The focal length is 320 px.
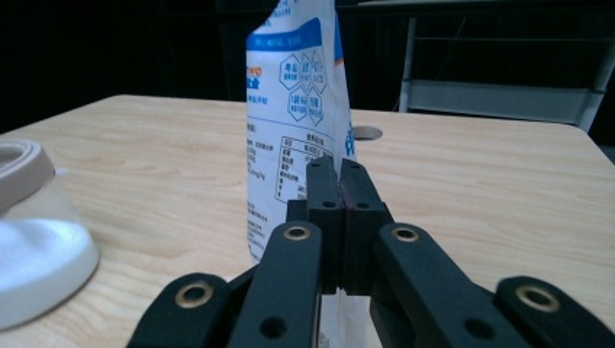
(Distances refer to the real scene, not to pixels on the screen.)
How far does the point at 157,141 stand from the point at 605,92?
1581 millimetres

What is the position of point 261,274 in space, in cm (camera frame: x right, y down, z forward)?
(-0.9, 1.9, 6.0)

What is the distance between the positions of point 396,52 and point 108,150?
1.401 meters

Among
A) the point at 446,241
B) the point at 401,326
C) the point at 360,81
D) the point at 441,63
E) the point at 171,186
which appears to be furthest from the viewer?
the point at 360,81

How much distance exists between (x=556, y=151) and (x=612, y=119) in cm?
135.5

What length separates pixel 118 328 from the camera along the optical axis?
185mm

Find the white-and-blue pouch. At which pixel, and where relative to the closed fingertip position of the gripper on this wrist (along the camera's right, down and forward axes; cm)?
[298,109], offset (-1.2, -3.0, 0.1)

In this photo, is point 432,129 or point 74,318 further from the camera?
point 432,129

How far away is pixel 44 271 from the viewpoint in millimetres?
189

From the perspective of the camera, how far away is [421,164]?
12.86 inches

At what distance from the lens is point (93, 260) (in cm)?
22.4

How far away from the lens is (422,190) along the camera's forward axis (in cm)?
28.5

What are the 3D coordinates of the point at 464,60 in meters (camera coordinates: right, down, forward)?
(0.699, -0.504, 1.388)

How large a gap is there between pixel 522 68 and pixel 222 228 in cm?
150.7

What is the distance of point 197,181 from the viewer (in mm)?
327

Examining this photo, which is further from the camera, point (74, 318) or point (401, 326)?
point (74, 318)

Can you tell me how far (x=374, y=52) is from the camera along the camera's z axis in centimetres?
154.1

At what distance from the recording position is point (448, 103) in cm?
148.9
